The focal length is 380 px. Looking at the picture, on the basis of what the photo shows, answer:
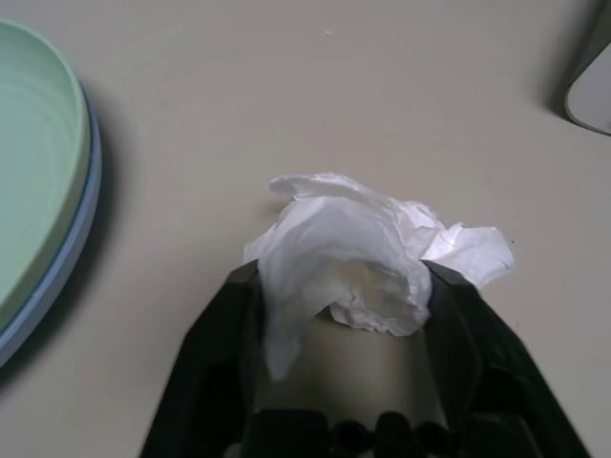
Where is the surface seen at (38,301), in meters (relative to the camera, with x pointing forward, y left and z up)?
(0.115, 0.083, -0.022)

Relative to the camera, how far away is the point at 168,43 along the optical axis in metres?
0.20

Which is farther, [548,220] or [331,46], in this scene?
[331,46]

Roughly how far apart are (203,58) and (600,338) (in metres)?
0.21

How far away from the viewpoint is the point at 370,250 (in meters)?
0.09

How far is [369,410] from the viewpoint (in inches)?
4.61

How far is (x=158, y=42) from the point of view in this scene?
204 mm

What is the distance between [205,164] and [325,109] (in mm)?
61

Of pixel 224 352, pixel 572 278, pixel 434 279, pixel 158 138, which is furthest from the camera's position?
pixel 158 138

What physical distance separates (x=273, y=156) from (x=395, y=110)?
0.201ft

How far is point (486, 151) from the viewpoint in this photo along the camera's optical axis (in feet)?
0.52

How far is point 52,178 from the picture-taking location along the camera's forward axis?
0.15m

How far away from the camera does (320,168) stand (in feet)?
0.52

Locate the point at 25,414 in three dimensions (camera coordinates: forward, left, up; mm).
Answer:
(119, 91, -60)

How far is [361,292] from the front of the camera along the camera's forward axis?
0.11 m

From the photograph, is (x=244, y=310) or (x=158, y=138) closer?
(x=244, y=310)

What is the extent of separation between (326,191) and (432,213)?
37 millimetres

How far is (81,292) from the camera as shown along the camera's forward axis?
139mm

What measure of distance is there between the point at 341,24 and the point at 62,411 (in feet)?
0.71

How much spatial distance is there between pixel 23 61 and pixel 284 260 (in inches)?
6.32

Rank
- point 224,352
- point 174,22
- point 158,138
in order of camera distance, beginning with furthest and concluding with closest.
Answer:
1. point 174,22
2. point 158,138
3. point 224,352

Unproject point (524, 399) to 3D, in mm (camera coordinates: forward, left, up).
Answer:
(64, -38, -30)

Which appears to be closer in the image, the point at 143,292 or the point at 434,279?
the point at 434,279
